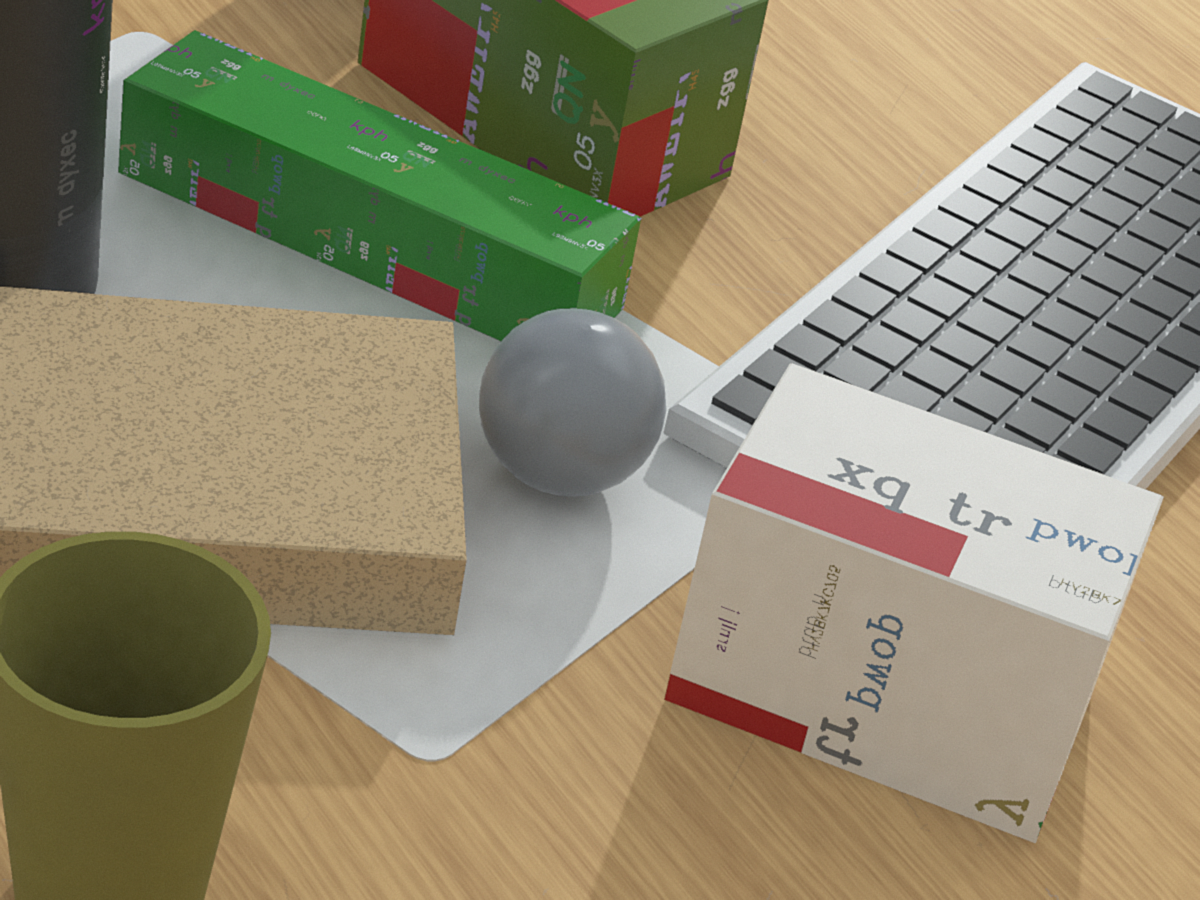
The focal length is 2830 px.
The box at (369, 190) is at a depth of 912 mm.
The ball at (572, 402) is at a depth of 826 mm.
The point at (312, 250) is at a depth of 937 mm.
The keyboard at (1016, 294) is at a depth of 957 mm.
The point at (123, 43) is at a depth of 1025 mm.
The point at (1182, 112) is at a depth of 1075 mm.
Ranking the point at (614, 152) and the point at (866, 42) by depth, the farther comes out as the point at (866, 42).
